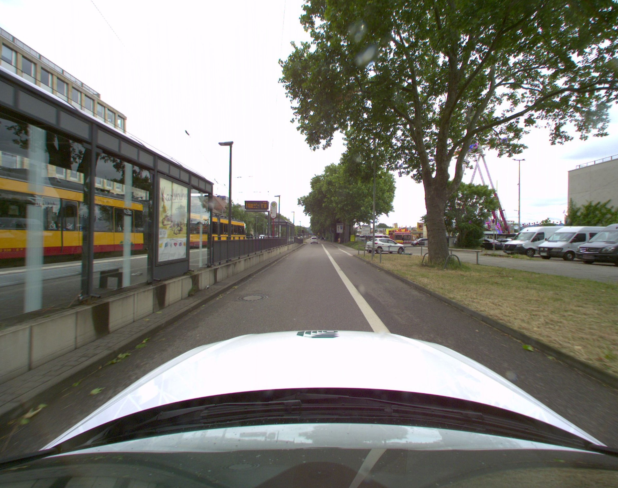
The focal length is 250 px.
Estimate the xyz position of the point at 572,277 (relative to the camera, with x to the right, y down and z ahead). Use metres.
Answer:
(9.09, 1.13, 8.52)

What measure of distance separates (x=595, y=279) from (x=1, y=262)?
20.2 meters

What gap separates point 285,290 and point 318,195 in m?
42.5

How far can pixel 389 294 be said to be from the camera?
21.4ft

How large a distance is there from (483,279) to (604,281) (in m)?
3.34

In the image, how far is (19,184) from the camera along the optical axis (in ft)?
31.1

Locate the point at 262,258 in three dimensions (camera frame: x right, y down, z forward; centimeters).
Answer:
(-266, 84, 1452)

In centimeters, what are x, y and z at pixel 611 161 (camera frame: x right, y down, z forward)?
(4777, -1285, 3827)

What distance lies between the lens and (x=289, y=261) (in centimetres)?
1602

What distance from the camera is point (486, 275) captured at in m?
8.93

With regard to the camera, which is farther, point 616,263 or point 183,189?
point 616,263

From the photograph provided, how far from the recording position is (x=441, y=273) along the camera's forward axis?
372 inches

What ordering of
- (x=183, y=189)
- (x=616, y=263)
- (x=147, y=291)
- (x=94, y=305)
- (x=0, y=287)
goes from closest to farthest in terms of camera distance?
(x=0, y=287) → (x=94, y=305) → (x=147, y=291) → (x=183, y=189) → (x=616, y=263)

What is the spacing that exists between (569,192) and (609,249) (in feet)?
147

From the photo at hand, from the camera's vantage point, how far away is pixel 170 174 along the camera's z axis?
5.62 meters

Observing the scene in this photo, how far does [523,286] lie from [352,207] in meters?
31.7

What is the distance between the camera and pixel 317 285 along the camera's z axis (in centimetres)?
803

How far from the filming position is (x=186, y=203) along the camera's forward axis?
628cm

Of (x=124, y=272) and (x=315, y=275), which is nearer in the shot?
(x=124, y=272)

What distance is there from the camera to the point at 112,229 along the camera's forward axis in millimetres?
13854

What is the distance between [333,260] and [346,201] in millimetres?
23884

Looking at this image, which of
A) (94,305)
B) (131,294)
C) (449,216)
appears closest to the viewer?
(94,305)

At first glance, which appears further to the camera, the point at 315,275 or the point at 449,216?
the point at 449,216
